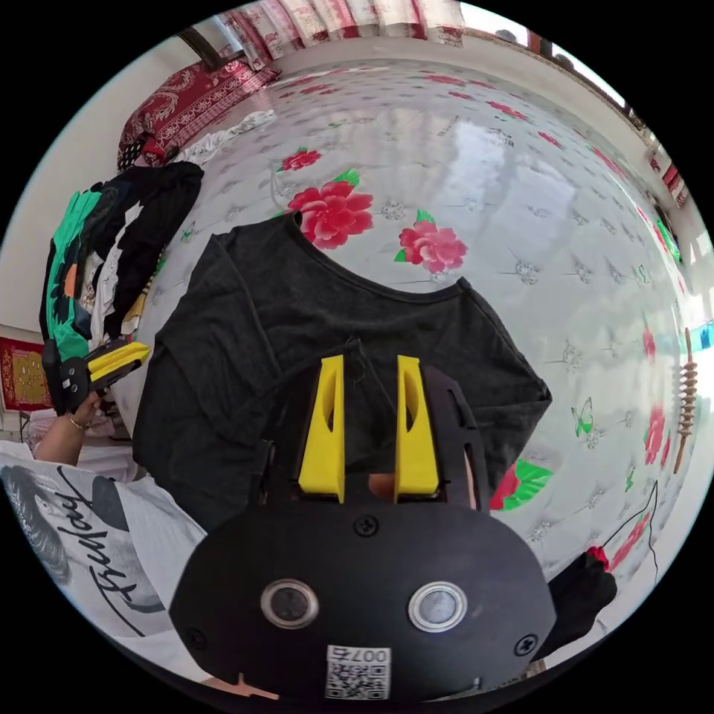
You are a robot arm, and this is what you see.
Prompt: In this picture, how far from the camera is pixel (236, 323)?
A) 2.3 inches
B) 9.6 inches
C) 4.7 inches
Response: B

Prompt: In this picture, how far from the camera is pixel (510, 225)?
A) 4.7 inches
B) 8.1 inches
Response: B

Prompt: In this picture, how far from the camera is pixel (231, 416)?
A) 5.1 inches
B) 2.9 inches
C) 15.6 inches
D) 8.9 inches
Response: D

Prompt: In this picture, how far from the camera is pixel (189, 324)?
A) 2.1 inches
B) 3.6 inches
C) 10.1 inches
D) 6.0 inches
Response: C

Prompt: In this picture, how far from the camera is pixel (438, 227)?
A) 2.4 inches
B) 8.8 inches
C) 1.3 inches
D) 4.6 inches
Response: B

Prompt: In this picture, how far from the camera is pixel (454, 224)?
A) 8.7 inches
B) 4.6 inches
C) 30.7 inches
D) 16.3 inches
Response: A

